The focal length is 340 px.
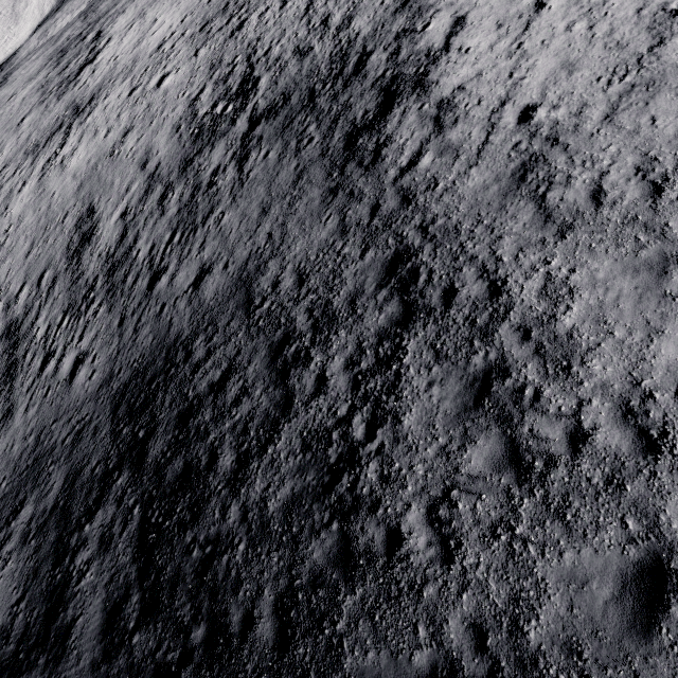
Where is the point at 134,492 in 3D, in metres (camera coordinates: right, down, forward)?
(-6.86, 5.13, 11.35)

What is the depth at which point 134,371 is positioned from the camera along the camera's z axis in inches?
536

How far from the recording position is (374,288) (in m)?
9.77

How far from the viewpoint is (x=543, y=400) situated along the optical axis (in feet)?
22.6

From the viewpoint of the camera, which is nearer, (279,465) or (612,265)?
(612,265)

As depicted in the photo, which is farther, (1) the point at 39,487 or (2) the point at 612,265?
(1) the point at 39,487

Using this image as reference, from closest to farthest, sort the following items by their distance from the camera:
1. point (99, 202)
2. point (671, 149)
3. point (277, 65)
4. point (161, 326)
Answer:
point (671, 149)
point (161, 326)
point (277, 65)
point (99, 202)

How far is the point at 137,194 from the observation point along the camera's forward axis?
18375mm

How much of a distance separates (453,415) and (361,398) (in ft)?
7.48

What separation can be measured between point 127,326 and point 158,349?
9.21ft

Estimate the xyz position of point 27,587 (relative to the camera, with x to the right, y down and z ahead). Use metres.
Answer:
(-11.50, 9.15, 12.49)

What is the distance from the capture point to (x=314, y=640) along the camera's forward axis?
280 inches

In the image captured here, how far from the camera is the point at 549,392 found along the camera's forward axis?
6918 millimetres

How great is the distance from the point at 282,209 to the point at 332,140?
3.37m

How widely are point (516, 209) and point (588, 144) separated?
2481 millimetres

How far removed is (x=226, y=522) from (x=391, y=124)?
13.9 metres

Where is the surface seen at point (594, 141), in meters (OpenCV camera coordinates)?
(6.63, -5.12, 8.79)

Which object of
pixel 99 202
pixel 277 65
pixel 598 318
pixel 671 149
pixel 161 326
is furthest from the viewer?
pixel 99 202

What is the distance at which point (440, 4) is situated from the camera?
46.6 ft

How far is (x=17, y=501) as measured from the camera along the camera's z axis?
14648mm

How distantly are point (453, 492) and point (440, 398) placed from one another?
6.43 feet

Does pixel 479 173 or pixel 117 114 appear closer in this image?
pixel 479 173

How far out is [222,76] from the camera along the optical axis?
19359 mm
